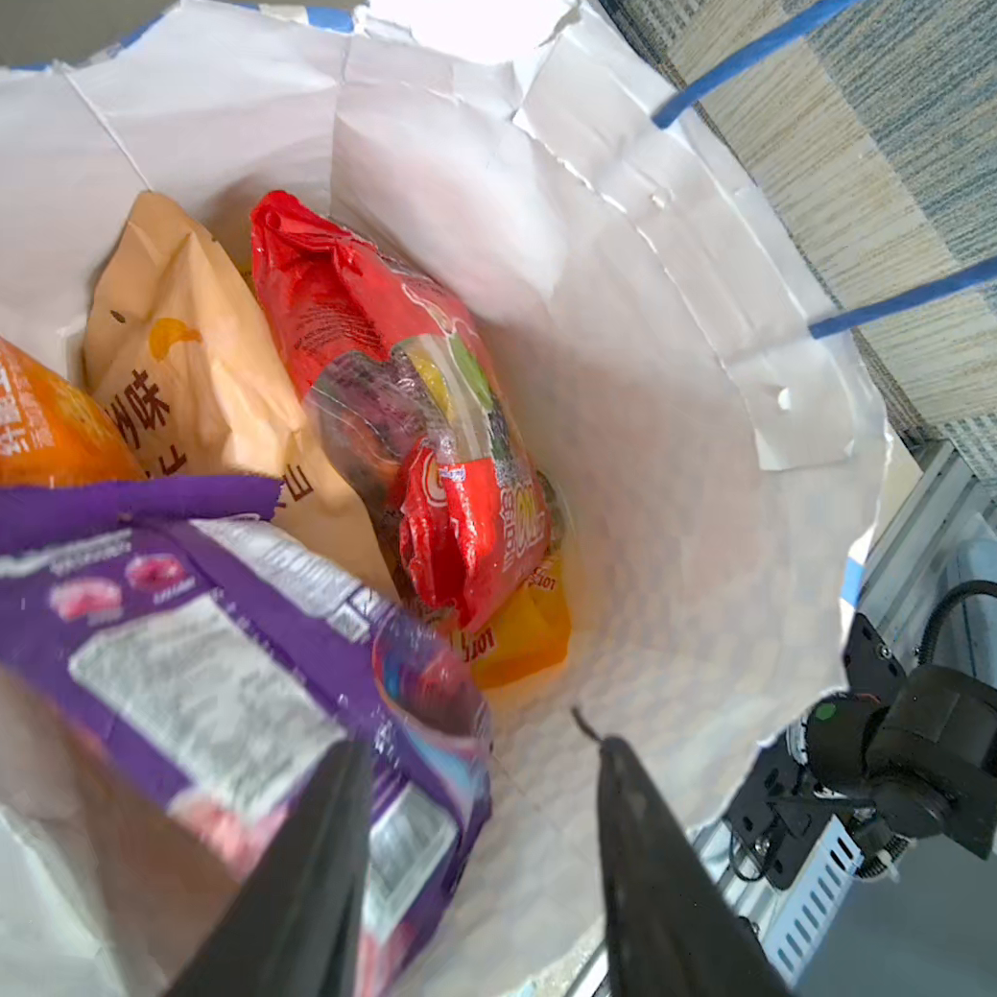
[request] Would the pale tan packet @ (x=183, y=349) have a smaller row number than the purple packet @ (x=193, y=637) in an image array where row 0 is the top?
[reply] yes
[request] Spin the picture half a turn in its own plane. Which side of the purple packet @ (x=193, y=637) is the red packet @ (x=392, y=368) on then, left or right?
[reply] left
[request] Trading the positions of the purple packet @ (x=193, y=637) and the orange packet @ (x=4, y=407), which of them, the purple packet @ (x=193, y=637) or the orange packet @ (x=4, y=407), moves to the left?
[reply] the purple packet
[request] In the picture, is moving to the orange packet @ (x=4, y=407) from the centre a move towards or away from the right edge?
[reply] away from
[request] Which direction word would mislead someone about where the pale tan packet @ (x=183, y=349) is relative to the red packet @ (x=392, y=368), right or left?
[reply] right
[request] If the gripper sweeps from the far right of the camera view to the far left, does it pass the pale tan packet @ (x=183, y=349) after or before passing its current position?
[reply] after
